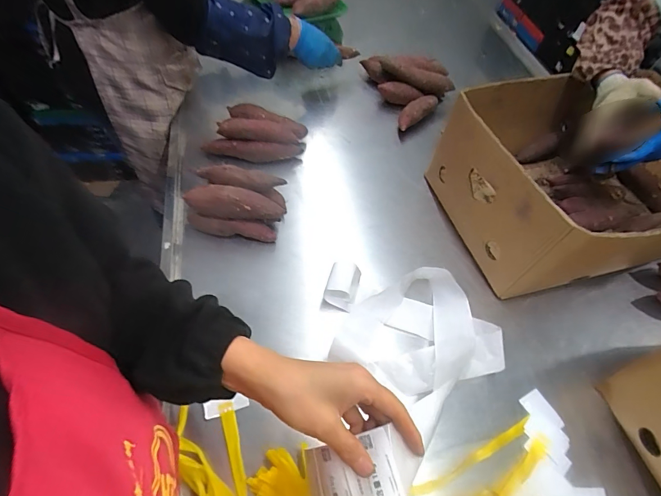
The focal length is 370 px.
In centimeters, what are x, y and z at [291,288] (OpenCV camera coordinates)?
(-7.1, 7.4, 67.2)

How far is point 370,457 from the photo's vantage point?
0.331 meters

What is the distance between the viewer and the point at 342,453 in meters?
0.324

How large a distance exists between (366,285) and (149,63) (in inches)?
24.31

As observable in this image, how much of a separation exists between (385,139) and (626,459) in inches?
29.91

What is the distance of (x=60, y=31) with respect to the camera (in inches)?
27.65

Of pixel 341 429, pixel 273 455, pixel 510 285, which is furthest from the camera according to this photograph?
pixel 510 285

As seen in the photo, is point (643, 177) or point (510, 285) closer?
point (510, 285)

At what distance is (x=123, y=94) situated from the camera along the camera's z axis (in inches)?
29.59

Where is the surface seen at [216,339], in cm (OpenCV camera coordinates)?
(-10.3, 8.3, 33.6)

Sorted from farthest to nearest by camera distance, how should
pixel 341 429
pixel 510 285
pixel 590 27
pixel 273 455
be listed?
1. pixel 590 27
2. pixel 510 285
3. pixel 273 455
4. pixel 341 429

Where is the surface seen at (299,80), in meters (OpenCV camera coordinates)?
(-0.084, -0.462, 1.004)

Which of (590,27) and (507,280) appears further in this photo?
(590,27)

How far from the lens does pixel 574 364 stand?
615mm

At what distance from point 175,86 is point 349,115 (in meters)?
0.431

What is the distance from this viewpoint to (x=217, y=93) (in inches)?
46.33

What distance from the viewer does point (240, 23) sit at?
720 mm

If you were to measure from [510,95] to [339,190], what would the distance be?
39.8cm

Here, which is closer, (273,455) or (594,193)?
(273,455)

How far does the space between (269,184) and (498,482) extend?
582mm

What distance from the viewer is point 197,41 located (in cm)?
71.6

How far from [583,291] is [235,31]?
85.4 cm

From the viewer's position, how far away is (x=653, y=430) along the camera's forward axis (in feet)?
1.634
